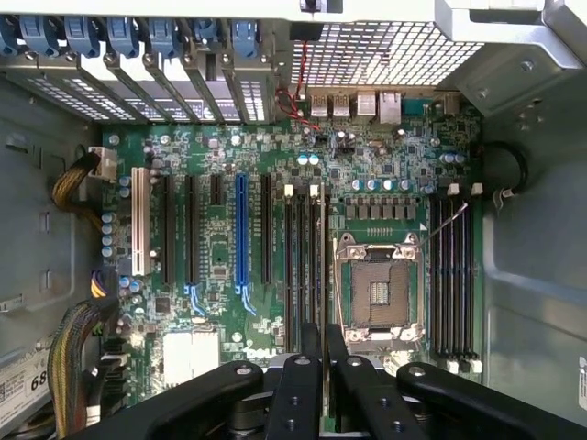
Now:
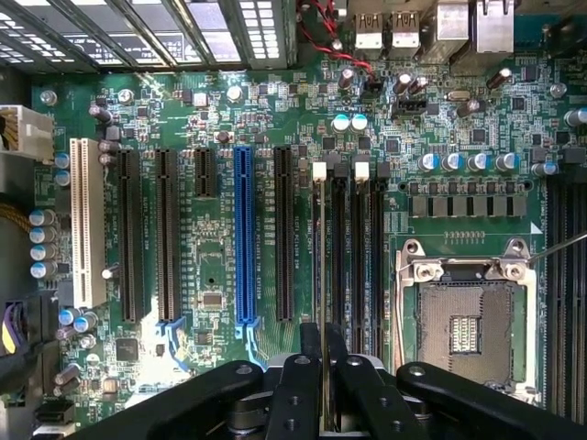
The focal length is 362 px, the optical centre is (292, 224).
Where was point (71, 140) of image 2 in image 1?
[133, 168]
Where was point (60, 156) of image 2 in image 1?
[123, 178]
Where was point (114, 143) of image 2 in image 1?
[157, 170]
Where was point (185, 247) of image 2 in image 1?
[202, 237]
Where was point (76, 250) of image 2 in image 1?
[134, 238]
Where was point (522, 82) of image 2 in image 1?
[414, 136]
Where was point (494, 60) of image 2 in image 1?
[393, 126]
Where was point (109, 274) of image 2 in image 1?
[154, 254]
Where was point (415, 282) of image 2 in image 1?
[348, 260]
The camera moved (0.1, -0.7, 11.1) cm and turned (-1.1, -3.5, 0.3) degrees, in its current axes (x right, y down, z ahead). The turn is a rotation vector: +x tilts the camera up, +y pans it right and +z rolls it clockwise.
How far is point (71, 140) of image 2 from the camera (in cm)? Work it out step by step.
Match in image 1: (133, 168)
Lens distortion: small
With the camera's turn undone = (133, 168) rotated by (1.1, 3.5, -0.3) degrees = (158, 163)
Parallax in x = 158 - 71 = 87 px
Pixels from centre = 158 - 292 = -134 px
Depth = (focal length * move right - pixels from centre * move ahead) / parallax = (362 * 0.1 - (-134) * 11.1) / 87 = (36.2 - (-1487.4)) / 87 = 1523.6 / 87 = 17.5 cm
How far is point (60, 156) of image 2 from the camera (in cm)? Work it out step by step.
Match in image 1: (123, 178)
Lens distortion: small
With the camera's turn undone = (123, 178) rotated by (1.1, 3.5, -0.3) degrees = (149, 173)
Parallax in x = 149 - 60 = 89 px
Pixels from centre = 149 - 292 = -143 px
Depth = (focal length * move right - pixels from centre * move ahead) / parallax = (362 * 0.1 - (-143) * 11.1) / 89 = (36.2 - (-1587.3)) / 89 = 1623.5 / 89 = 18.2 cm
